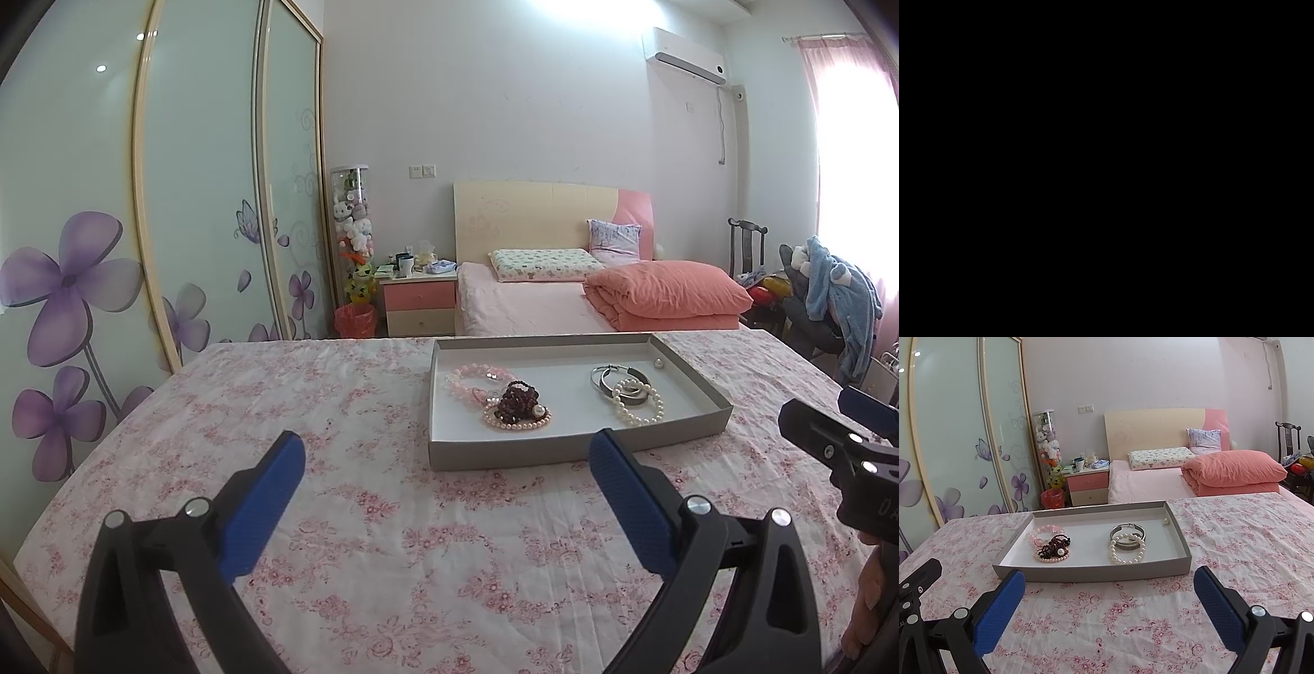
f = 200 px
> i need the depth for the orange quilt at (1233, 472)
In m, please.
about 1.07 m
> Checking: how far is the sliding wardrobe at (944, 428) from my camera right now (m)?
about 0.93 m
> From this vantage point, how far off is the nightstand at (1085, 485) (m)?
about 2.15 m
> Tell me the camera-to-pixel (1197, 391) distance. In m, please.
about 1.98 m
